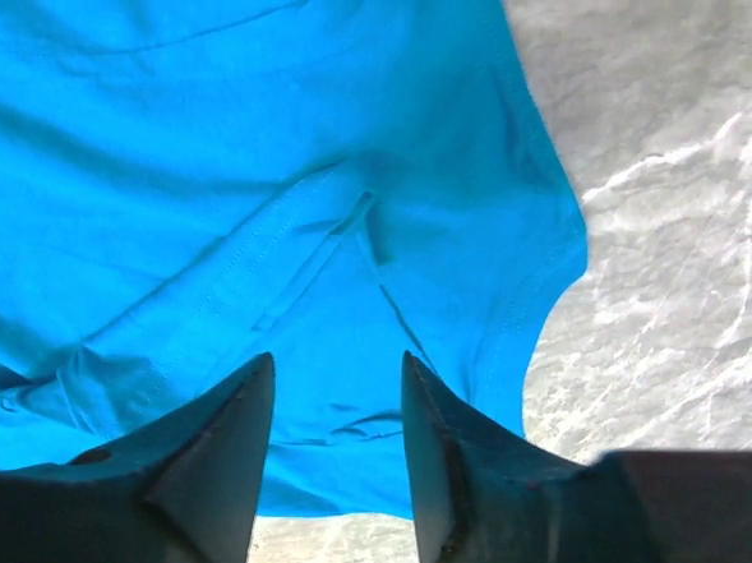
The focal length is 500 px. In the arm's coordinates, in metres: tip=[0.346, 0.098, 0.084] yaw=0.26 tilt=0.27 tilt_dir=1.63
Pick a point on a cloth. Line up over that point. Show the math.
Cloth: pixel (188, 188)
Where the gripper would land: (332, 249)
Gap right in the picture ≈ -0.054 m
Gap up in the picture ≈ 0.029 m
Picture right, in the arm's axes = (cos(yaw), sin(yaw)) = (cos(0.26), sin(0.26)) = (0.966, 0.257)
Picture up, in the arm's axes = (-sin(yaw), cos(yaw)) = (-0.257, 0.966)
Move = gap right · picture right + gap up · picture up = -0.054 · (0.966, 0.257) + 0.029 · (-0.257, 0.966) = (-0.060, 0.014) m
Target = tip + move = (0.346, 0.098) + (-0.060, 0.014) = (0.286, 0.112) m
Distance to move = √((-0.060)² + 0.014²) = 0.062 m
Already lined up (within 0.02 m)? 0.062 ≥ 0.02, so no
